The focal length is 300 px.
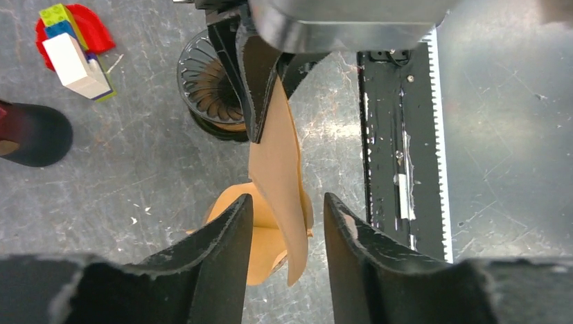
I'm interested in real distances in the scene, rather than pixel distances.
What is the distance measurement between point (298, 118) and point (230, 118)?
164 millimetres

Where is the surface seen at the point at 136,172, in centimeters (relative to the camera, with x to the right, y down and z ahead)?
(-22.4, 1.5, 45.1)

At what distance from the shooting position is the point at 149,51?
0.467 metres

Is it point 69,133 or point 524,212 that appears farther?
point 524,212

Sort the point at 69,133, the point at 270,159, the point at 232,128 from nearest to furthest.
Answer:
the point at 270,159 → the point at 232,128 → the point at 69,133

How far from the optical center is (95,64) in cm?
42.9

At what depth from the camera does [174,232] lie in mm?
447

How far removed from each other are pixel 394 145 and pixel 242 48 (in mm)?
402

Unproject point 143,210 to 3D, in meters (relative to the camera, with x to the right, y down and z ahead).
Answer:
(-0.213, 0.072, 0.447)

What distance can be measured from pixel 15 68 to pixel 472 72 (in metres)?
0.718

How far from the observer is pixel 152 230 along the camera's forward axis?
0.445 meters

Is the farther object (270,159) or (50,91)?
(50,91)

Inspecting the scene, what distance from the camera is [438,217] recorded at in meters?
0.467

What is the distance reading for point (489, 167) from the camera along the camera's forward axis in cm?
47.9

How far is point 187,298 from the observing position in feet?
0.173

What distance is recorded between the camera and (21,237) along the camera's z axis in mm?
434

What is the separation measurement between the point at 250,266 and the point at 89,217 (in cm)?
30.9

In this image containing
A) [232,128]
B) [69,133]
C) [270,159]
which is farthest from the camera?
[69,133]

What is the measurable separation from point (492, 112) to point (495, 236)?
20.2cm

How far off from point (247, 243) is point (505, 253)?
51.4 cm

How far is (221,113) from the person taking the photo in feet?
1.096

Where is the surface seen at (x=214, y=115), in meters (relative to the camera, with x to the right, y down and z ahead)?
(-0.077, -0.050, 0.323)

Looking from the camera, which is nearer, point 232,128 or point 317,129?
point 232,128
